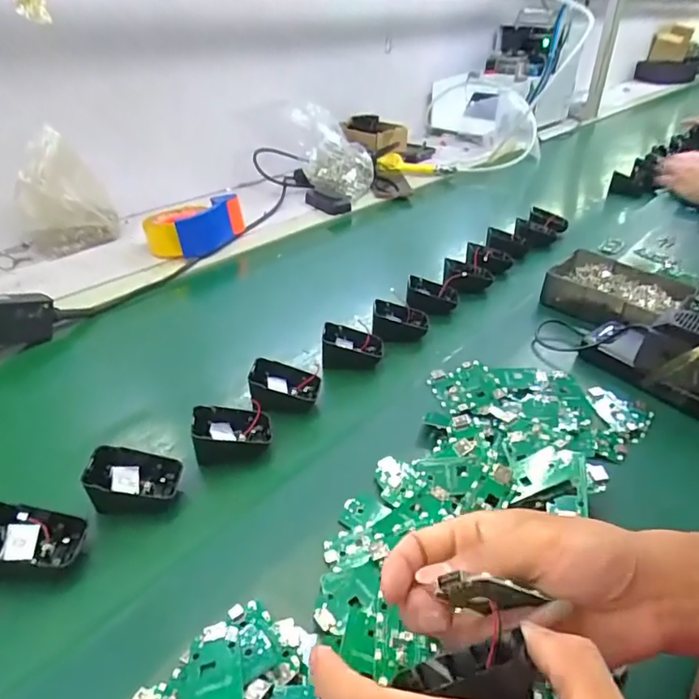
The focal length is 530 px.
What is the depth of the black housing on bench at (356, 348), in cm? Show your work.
Edges: (321, 346), (383, 346)
True size ≈ 6.7 cm
Apparent size = 383 - 321 = 62 px
Distance from the camera = focal length · true size / apparent size = 530 · 6.7 / 62 = 57.3 cm
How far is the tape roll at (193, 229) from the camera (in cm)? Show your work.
Edges: (147, 243), (243, 215)
True size ≈ 15.9 cm
Apparent size = √((243 - 147)² + (243 - 215)²) = 100 px
Distance from the camera = focal length · true size / apparent size = 530 · 15.9 / 100 = 84.3 cm
